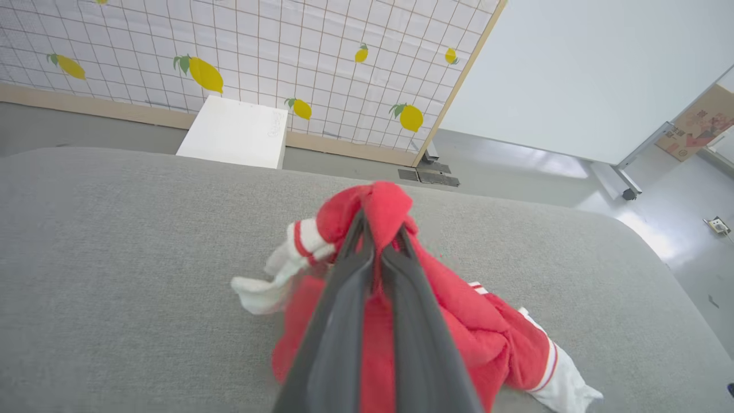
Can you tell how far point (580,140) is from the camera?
Roughly 1.295 metres
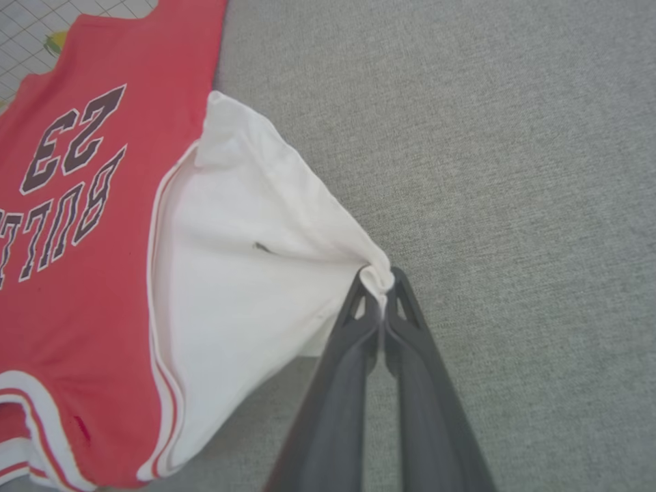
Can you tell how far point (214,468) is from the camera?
Roughly 0.160 metres
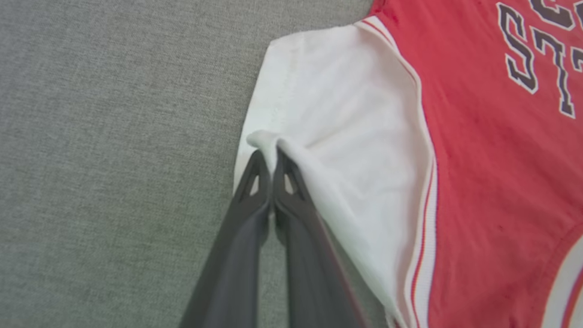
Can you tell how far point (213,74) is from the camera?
Roughly 0.142 metres
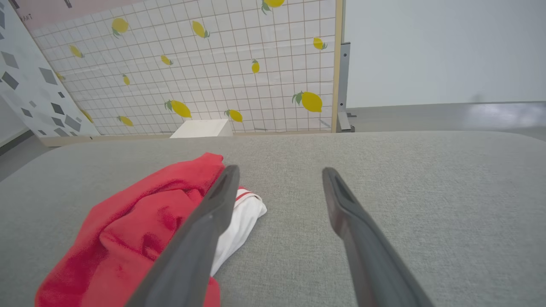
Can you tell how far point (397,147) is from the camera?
Roughly 0.323 metres
